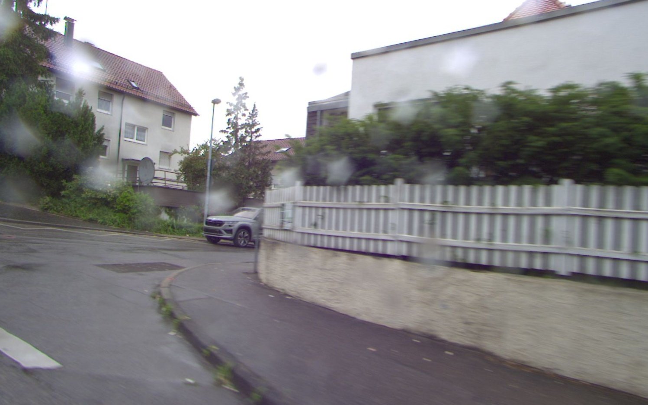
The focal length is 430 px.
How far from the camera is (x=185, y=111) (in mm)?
34539

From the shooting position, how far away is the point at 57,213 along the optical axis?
53.8 feet

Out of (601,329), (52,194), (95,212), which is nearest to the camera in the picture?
(601,329)

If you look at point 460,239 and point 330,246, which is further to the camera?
point 330,246

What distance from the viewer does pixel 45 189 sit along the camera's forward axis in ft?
56.5

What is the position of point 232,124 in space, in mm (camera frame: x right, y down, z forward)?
(-4823, -3930, 22485)

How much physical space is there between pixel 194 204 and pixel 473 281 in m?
17.8

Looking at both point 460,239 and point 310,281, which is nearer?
point 460,239

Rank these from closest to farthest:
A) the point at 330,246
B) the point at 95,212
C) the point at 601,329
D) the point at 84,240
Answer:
the point at 601,329, the point at 330,246, the point at 84,240, the point at 95,212

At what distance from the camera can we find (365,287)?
215 inches

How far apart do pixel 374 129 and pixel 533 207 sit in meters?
2.21

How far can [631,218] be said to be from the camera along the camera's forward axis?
163 inches

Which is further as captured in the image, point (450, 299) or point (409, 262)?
point (409, 262)

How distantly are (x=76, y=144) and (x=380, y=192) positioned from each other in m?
16.5

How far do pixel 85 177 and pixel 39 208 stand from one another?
2075 mm

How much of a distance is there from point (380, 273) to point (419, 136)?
1.75 m

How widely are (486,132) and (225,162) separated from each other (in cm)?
1775

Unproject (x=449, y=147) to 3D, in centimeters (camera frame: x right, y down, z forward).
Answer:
(149, -63, 514)

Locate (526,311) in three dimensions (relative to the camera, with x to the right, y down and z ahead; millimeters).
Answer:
(2112, 1092, 4477)

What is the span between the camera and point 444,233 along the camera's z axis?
501 cm

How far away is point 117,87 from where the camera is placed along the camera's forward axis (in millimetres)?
29996

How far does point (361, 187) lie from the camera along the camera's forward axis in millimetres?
6375

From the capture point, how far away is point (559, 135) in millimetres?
4613
